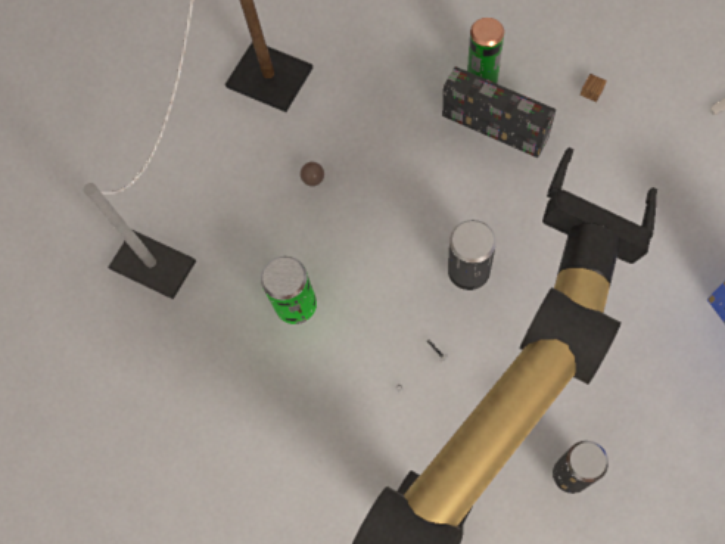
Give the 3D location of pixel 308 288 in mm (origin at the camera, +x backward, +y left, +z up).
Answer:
(-1197, 77, -24)

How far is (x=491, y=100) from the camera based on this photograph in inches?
50.87

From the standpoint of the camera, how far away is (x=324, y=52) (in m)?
1.46

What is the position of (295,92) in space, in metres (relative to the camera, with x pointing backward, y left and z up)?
(-1.414, 0.113, 0.303)

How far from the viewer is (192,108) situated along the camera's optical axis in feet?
4.70

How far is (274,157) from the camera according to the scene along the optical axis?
138.6cm

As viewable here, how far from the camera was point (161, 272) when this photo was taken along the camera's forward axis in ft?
4.29

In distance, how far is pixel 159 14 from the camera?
150.9 centimetres

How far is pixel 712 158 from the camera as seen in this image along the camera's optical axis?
1328 mm

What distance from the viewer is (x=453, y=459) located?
2.681 ft

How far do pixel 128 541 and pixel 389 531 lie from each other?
55.2 cm

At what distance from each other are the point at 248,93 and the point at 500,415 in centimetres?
80.7

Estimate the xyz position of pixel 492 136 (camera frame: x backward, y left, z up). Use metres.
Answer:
(-1.362, -0.214, 0.222)

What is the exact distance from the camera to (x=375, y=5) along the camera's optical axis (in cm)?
148.4
